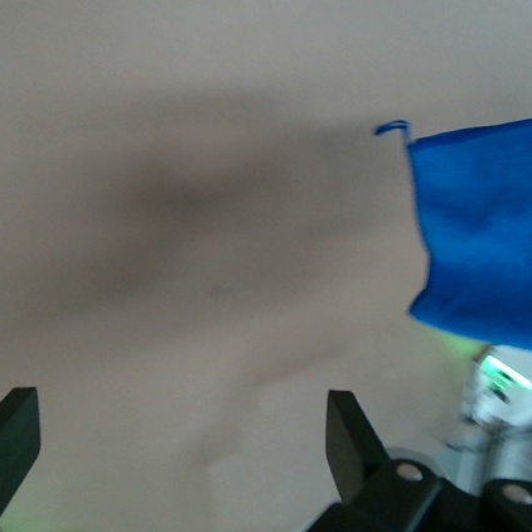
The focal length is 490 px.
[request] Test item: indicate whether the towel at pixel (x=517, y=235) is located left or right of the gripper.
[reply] Right
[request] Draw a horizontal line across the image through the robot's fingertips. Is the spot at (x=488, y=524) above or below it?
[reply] Below
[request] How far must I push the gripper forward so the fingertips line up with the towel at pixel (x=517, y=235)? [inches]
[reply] 8.0 in
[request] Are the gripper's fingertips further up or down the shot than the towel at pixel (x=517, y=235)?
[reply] Down
